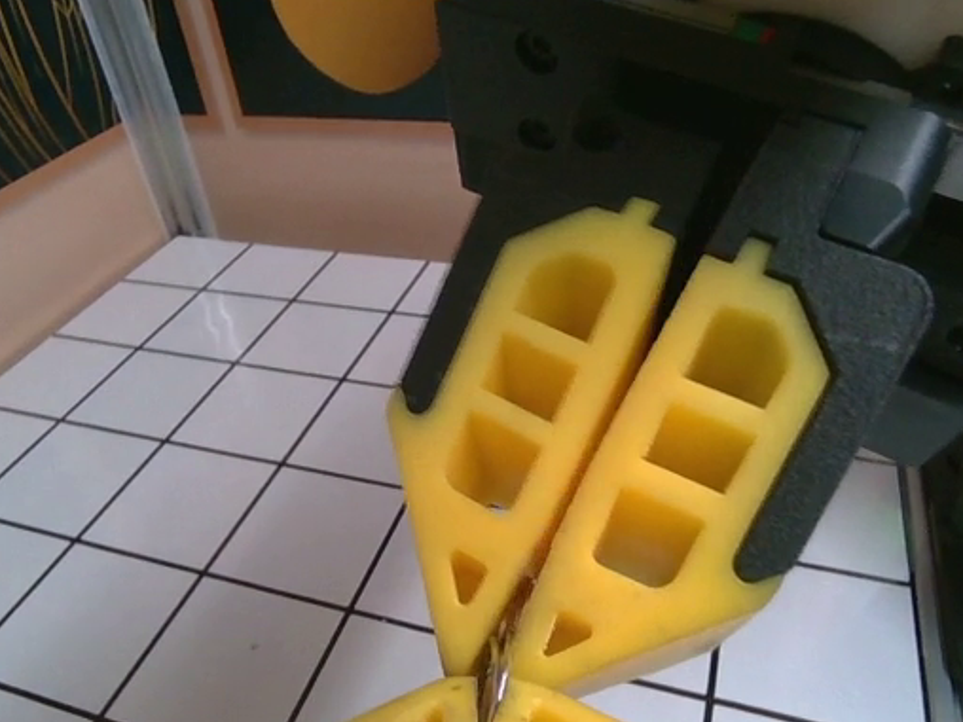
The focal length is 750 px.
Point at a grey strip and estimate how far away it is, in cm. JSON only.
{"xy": [116, 16], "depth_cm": 71.7}
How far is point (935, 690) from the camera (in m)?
0.367
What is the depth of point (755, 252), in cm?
9.1
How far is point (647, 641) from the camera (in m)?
0.090
